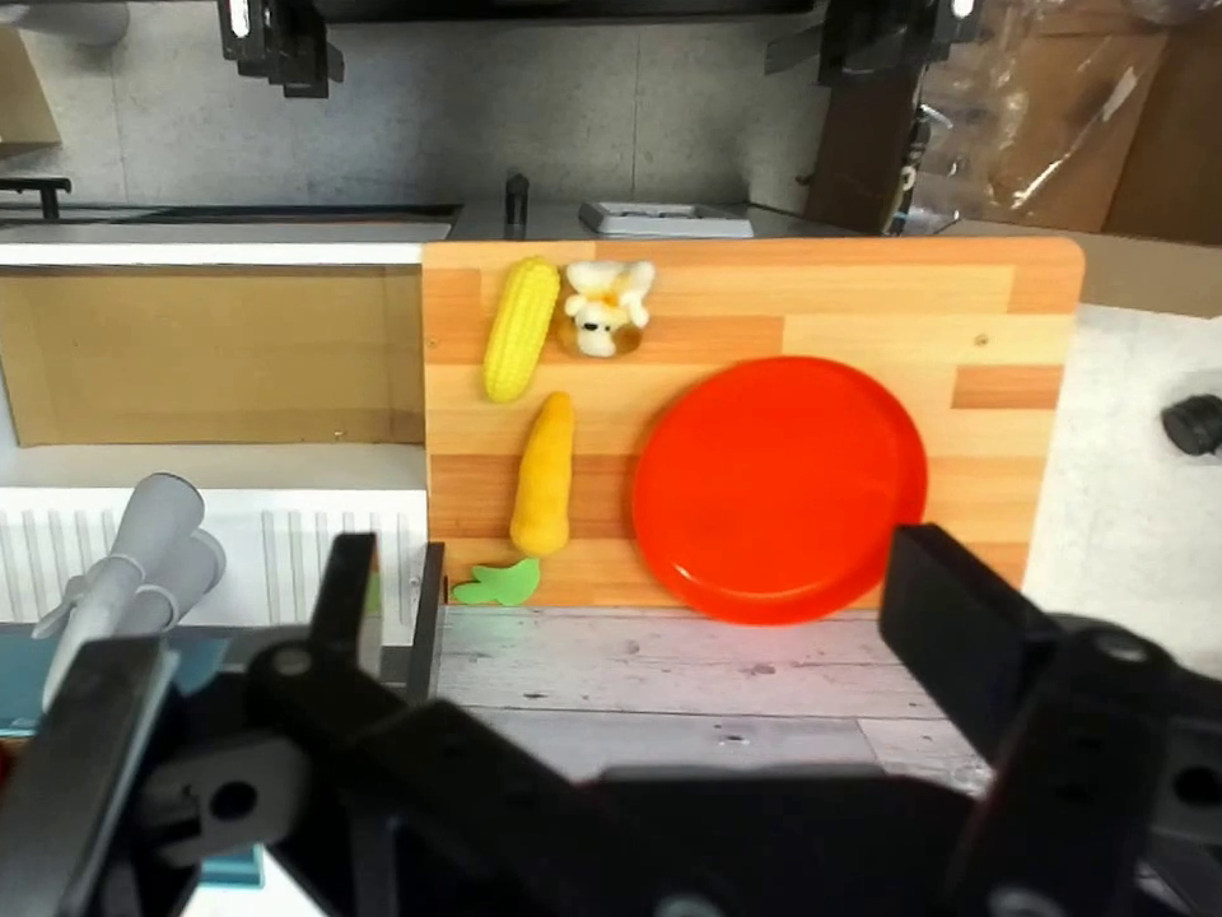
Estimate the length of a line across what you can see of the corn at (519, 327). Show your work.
Actual span ≈ 9.0 cm
Edges: (495, 401), (542, 259)
Apparent span = sqrt((542 - 495)^2 + (401 - 259)^2) = 150 px
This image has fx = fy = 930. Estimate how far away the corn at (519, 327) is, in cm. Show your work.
Depth = focal length * actual span / apparent span = 930 * 9.0 / 150 = 55.8 cm
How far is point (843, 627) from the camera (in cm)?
63.4
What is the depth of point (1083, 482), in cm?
115.8
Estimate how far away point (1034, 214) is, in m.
1.069
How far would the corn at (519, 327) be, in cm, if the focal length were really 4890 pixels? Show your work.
Depth = focal length * actual span / apparent span = 4890 * 9.0 / 150 = 293.4 cm
